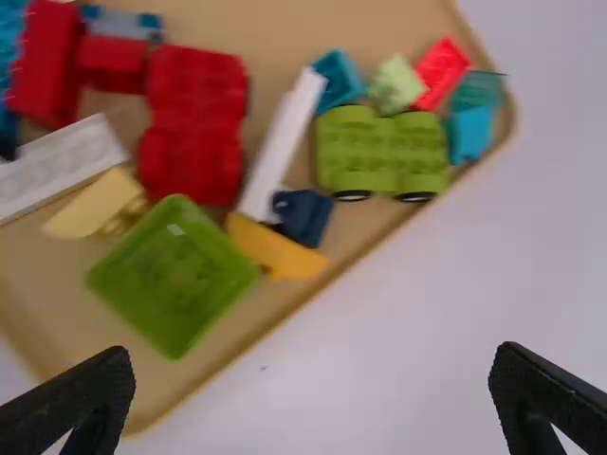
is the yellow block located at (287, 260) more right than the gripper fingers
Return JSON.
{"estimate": false}

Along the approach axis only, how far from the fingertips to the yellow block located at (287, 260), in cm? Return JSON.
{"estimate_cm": 11.5}

